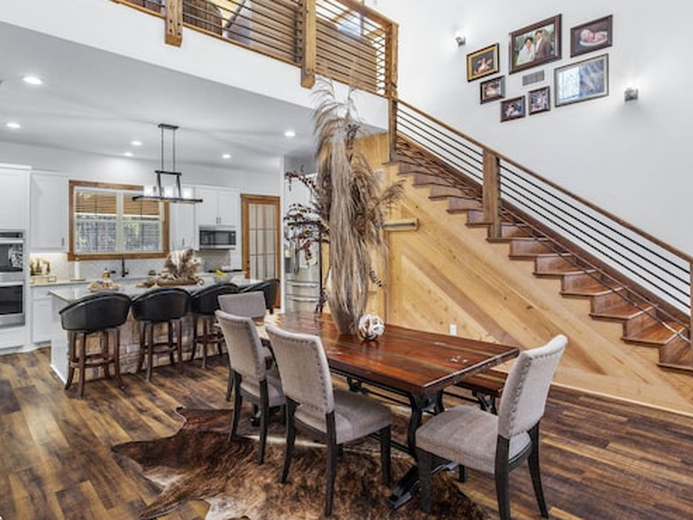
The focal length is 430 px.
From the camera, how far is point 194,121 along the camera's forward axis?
506cm

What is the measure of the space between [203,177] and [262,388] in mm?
6140

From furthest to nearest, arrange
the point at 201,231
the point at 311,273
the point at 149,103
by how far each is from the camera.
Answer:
the point at 201,231
the point at 311,273
the point at 149,103

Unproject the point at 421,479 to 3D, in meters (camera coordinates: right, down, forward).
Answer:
(0.37, 1.09, 2.20)

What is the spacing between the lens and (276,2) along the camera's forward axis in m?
4.85

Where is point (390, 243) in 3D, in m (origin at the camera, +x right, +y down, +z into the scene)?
(0.56, -0.22, 5.69)

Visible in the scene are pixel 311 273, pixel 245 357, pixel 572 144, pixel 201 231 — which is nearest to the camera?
pixel 245 357

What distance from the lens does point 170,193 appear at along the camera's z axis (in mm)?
5019

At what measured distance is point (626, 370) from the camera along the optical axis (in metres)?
3.90

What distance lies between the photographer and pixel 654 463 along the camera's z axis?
282 cm

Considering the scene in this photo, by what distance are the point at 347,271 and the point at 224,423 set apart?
62.1 inches

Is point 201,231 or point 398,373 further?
point 201,231

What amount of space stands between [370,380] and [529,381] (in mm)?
777

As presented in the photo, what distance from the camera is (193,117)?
4.89m

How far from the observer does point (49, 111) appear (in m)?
4.56

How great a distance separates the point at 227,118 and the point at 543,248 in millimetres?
3970

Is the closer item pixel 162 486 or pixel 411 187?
pixel 162 486

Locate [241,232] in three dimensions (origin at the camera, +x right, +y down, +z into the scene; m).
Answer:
(-2.08, -0.55, 8.42)

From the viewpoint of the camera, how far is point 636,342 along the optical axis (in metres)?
3.81

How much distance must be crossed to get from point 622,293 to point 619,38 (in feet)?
8.99

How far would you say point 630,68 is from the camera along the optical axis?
4674 millimetres

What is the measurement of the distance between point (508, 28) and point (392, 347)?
196 inches

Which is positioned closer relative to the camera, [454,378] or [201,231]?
[454,378]
